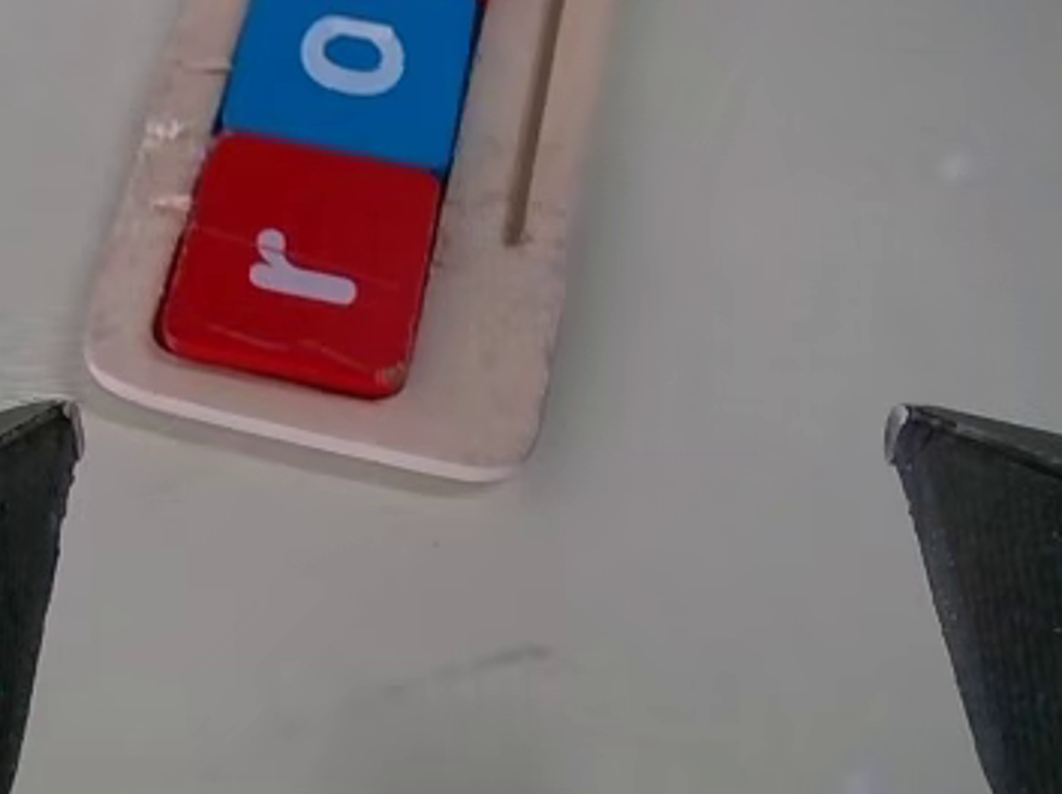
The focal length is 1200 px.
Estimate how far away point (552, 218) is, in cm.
15.5
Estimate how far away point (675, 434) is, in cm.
15.1
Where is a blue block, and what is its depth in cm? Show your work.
Location: (356, 52)
Opposite edges: (242, 36), (463, 81)
Apparent span = √((463 − 242)² + (81 − 36)²) = 226 px
Actual span ≈ 2.9 cm
Distance from the camera = focal length × actual span / apparent span = 1200 × 2.9 / 226 = 15.4 cm
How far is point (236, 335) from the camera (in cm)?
14.0
